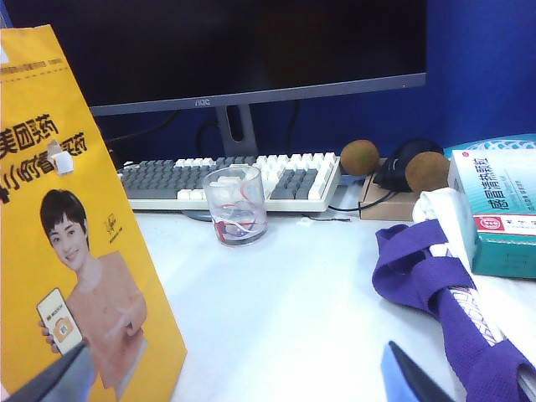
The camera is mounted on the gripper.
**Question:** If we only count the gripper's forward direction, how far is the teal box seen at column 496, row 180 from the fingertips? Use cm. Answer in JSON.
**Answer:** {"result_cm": 24.2}

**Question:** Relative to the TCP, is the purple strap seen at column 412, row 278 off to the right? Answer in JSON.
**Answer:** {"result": true}

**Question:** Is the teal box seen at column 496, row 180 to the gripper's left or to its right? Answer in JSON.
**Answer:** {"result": "right"}

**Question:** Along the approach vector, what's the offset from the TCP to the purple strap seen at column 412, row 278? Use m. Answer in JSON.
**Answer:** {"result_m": 0.192}

